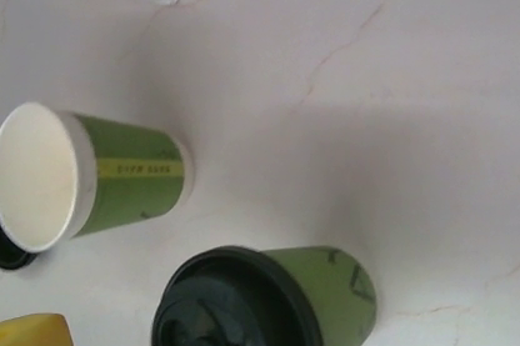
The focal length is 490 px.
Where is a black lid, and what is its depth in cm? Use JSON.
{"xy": [236, 336], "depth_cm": 20.0}
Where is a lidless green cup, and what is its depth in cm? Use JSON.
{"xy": [73, 174], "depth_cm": 27.0}
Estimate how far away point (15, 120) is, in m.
0.299
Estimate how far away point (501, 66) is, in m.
0.263
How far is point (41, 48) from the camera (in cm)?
46.6
